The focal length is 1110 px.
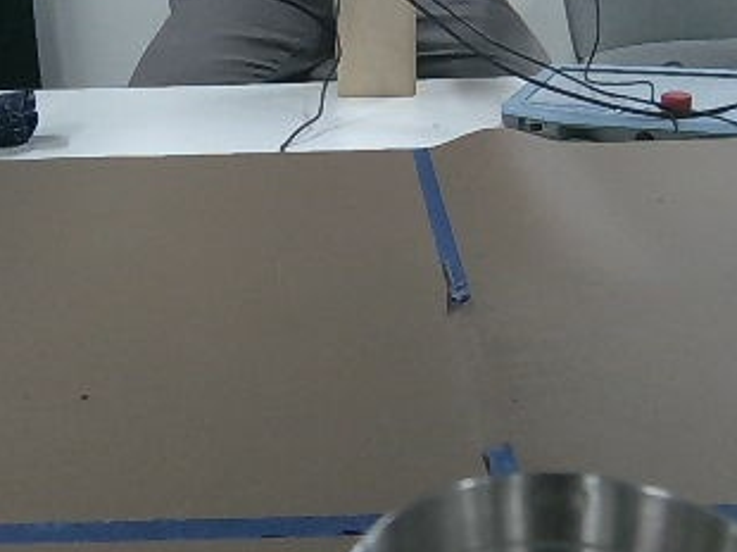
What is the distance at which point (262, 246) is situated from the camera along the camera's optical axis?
54.6 centimetres

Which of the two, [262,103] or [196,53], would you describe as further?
[196,53]

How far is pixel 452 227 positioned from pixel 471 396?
0.18 metres

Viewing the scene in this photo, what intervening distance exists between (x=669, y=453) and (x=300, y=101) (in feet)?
3.21

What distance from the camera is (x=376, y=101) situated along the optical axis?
50.43 inches

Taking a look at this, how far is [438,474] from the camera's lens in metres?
0.35

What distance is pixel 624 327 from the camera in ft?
1.49

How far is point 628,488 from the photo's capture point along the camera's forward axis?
130 millimetres

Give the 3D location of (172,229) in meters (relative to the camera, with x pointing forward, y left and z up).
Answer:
(0.572, 0.102, 0.024)

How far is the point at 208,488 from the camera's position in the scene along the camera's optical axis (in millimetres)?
349

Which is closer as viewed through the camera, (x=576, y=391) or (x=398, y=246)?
(x=576, y=391)

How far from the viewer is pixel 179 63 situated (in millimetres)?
1450

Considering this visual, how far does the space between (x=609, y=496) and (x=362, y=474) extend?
0.23 metres

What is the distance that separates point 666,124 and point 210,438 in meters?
0.76

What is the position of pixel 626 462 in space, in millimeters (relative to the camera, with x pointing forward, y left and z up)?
(359, -82, -59)

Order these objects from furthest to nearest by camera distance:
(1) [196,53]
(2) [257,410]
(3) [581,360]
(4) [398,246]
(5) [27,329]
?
1. (1) [196,53]
2. (4) [398,246]
3. (5) [27,329]
4. (3) [581,360]
5. (2) [257,410]

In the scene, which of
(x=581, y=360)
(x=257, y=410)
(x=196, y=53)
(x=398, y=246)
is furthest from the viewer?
(x=196, y=53)

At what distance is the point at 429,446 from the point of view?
37.0cm

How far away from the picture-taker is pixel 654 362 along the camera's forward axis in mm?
423

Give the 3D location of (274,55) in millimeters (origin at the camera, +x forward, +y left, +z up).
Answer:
(1496, 129, 302)

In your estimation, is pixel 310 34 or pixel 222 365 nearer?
pixel 222 365

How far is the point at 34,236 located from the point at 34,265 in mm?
44

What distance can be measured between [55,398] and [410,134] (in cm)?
76.7
